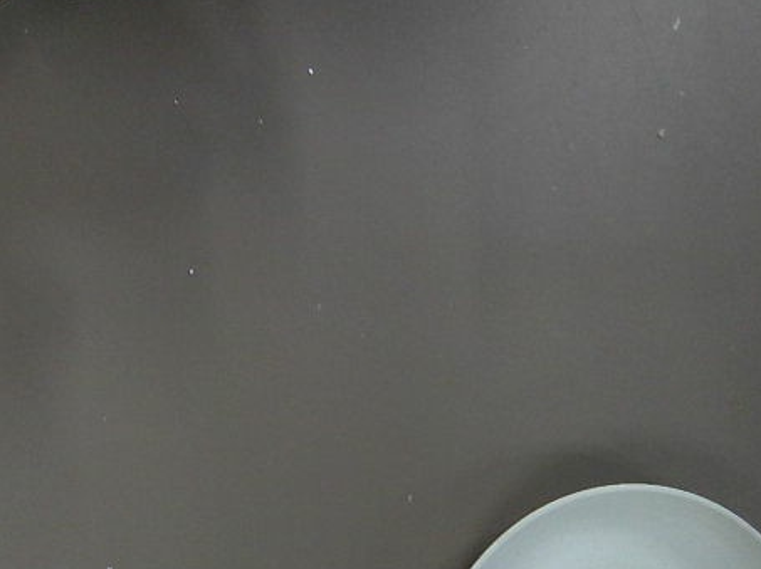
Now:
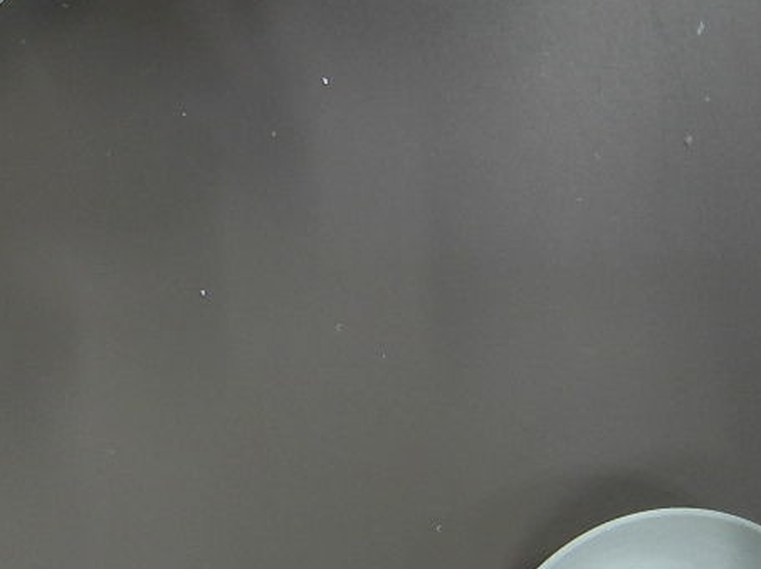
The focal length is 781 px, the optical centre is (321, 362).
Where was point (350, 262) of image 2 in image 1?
[331, 246]
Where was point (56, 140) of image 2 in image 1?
[54, 126]
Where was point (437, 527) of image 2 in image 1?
[408, 497]
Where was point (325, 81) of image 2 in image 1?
[310, 71]
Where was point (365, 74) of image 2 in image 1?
[349, 66]
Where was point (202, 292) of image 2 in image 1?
[190, 272]
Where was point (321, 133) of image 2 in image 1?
[306, 122]
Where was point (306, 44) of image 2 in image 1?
[293, 36]
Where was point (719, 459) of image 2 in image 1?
[681, 439]
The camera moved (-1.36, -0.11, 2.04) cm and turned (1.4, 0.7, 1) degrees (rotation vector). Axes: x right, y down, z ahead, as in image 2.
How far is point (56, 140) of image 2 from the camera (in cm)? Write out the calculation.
Same point in image 1: (54, 126)
Lens distortion: small
Corrected for the turn = (54, 126) rotated by (-1.4, -0.7, -1) degrees = (41, 150)
Parallax in x = 41 − 56 = -15 px
Pixels from centre = 41 − 321 = -280 px
Depth = (focal length × move right − pixels from centre × move ahead) ÷ parallax = (781 × (-1.36) − (-280) × 2.04) ÷ (-15) = (-1062.16 − (-571.2)) ÷ (-15) = -490.96 ÷ (-15) = 32.7 cm
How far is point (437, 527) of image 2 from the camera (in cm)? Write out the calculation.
Same point in image 1: (408, 497)
Lens distortion: small
Corrected for the turn = (408, 497) rotated by (-1.4, -0.7, -1) degrees = (401, 515)
Parallax in x = 401 − 437 = -36 px
Pixels from centre = 401 − 321 = 80 px
Depth = (focal length × move right − pixels from centre × move ahead) ÷ parallax = (781 × (-1.36) − 80 × 2.04) ÷ (-36) = (-1062.16 − 163.2) ÷ (-36) = -1225.36 ÷ (-36) = 34.0 cm
